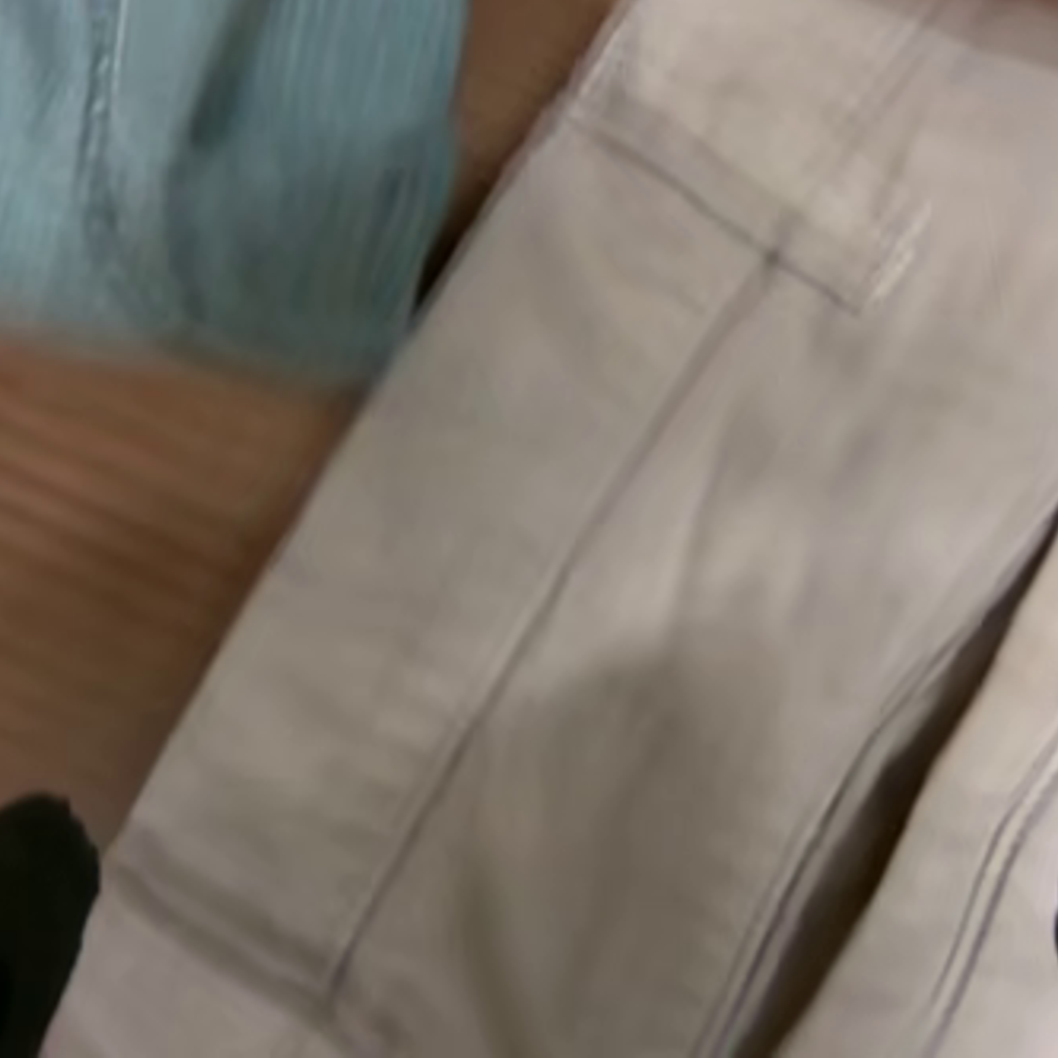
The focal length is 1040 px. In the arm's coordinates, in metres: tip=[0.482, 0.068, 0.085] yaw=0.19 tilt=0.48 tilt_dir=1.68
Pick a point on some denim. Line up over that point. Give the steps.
Denim: at (77, 122)
Where the gripper would land: (550, 690)
Offset right in the picture ≈ -0.067 m
Offset up in the picture ≈ 0.083 m
Picture right, in the arm's axes = (cos(yaw), sin(yaw)) = (cos(0.19), sin(0.19)) = (0.982, 0.189)
Picture up, in the arm's axes = (-sin(yaw), cos(yaw)) = (-0.189, 0.982)
Move = offset right * picture right + offset up * picture up = -0.067 * (0.982, 0.189) + 0.083 * (-0.189, 0.982) = (-0.081, 0.069) m
Goal = tip + move = (0.482, 0.068) + (-0.081, 0.069) = (0.401, 0.137) m
Length of the move = sqrt((-0.081)^2 + 0.069^2) = 0.106 m
Lined up before the move (within 0.02 m)? 0.106 >= 0.02, so no
